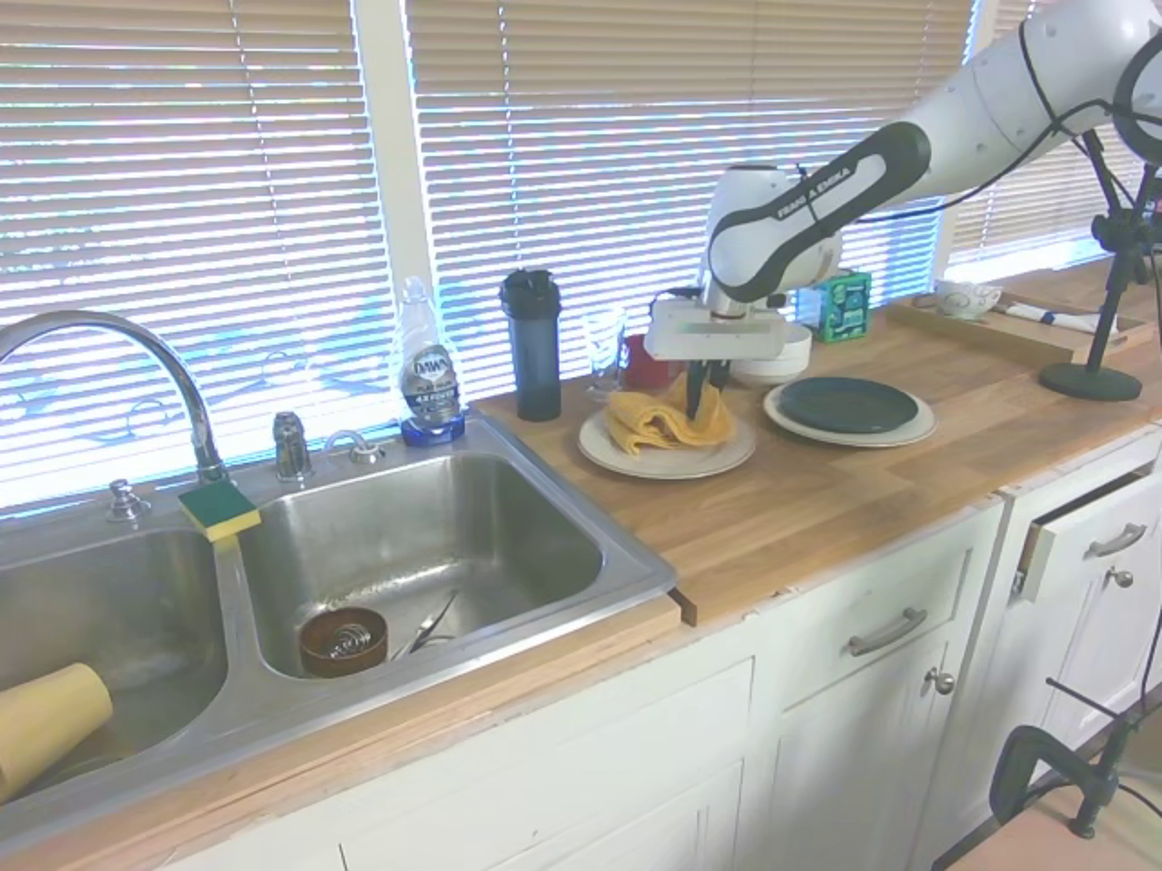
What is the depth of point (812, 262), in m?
0.806
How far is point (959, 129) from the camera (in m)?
0.643
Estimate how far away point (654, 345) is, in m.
0.952
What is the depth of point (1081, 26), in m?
0.570
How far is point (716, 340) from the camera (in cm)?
97.2
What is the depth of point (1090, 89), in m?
0.584
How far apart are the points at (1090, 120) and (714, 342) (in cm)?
46.4
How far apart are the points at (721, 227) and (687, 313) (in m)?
0.160
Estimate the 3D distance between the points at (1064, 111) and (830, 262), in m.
0.267
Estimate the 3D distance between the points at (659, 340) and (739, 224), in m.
0.213
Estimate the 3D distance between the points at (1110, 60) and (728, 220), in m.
0.344
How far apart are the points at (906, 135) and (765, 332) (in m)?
0.361
